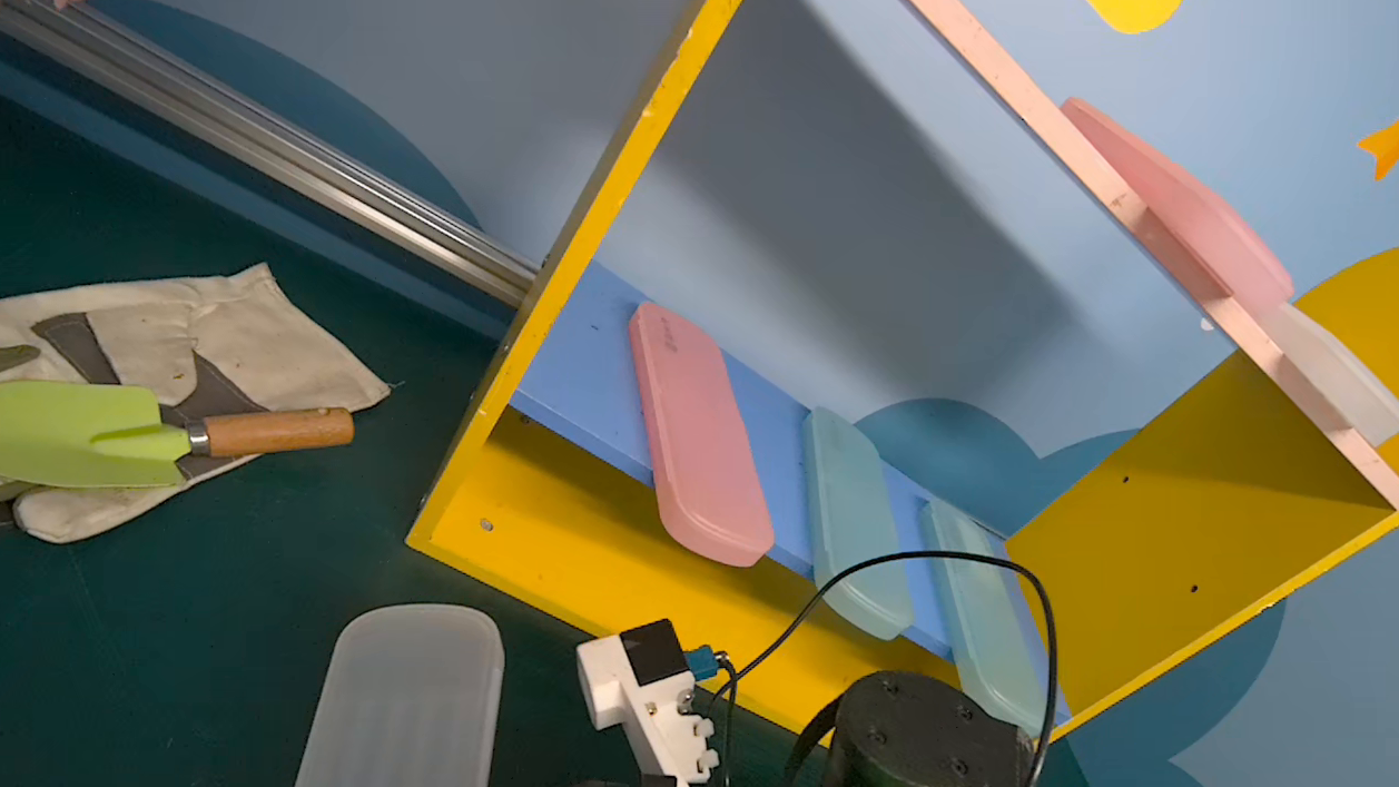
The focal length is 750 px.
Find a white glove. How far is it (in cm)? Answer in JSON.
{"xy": [206, 340], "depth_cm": 47.2}
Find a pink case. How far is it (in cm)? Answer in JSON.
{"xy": [711, 502], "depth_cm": 43.1}
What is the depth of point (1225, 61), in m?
0.62
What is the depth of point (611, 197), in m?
0.35
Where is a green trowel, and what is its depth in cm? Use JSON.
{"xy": [80, 436], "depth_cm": 38.6}
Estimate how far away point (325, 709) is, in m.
0.35
